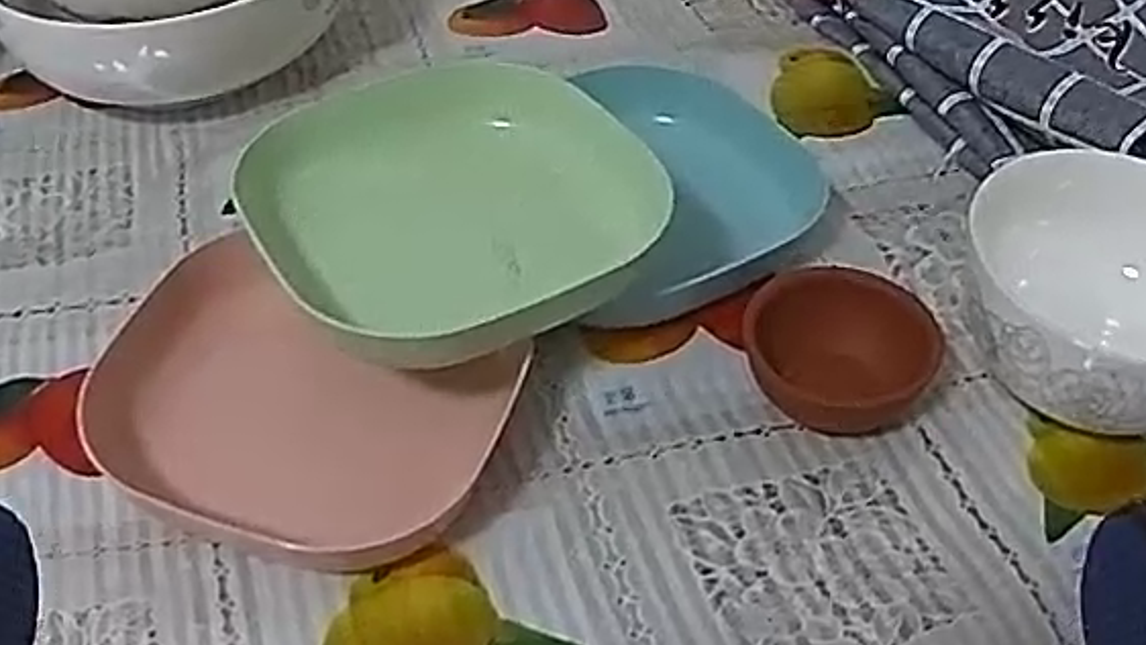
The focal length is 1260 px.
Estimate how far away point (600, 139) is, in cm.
46.3
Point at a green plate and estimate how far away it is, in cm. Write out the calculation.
Location: (441, 217)
Opposite edges: (282, 281), (625, 128)
Apparent size = √((625 − 282)² + (281 − 128)²) = 376 px
True size ≈ 13.6 cm
Distance from the camera = focal length × true size ÷ apparent size = 1260 × 13.6 ÷ 376 = 45.6 cm
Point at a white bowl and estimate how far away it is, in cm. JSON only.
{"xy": [1132, 301], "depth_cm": 44.5}
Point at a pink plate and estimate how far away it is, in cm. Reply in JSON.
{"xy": [227, 411], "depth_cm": 42.1}
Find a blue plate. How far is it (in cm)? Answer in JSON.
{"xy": [747, 190], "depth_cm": 52.0}
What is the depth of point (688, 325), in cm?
46.2
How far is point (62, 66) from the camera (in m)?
0.529
